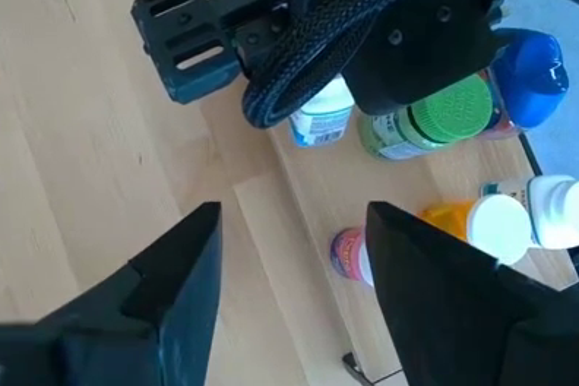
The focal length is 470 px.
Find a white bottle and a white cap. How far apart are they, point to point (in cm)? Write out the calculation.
White bottle: pixel (570, 205), depth ≈ 29.6 cm
White cap: pixel (499, 218), depth ≈ 29.6 cm
Offset across the image ≈ 4.7 cm
Depth offset = 29.6 − 29.6 = 0.0 cm
Straight-line distance = √(offset across the image² + depth offset²) = √(4.7² + 0.0²) = 4.7 cm
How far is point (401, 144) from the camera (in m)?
0.327
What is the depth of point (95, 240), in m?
0.372
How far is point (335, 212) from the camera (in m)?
0.361
